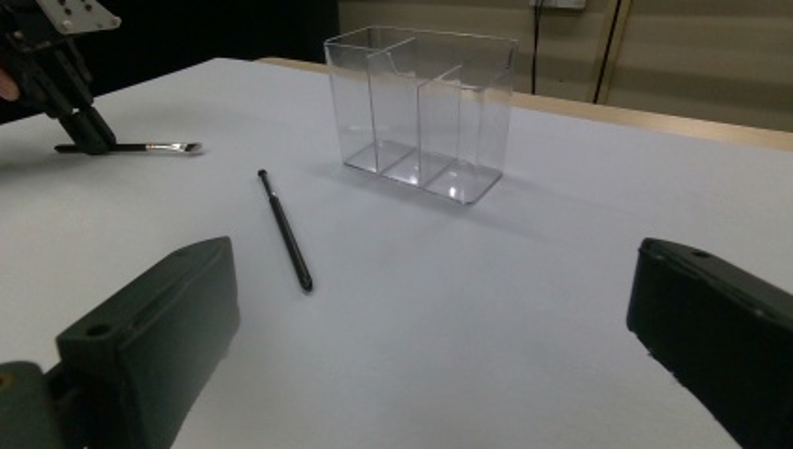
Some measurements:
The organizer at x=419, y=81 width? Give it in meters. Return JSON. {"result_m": 0.130}
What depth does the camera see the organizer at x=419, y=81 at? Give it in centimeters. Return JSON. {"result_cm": 25.9}
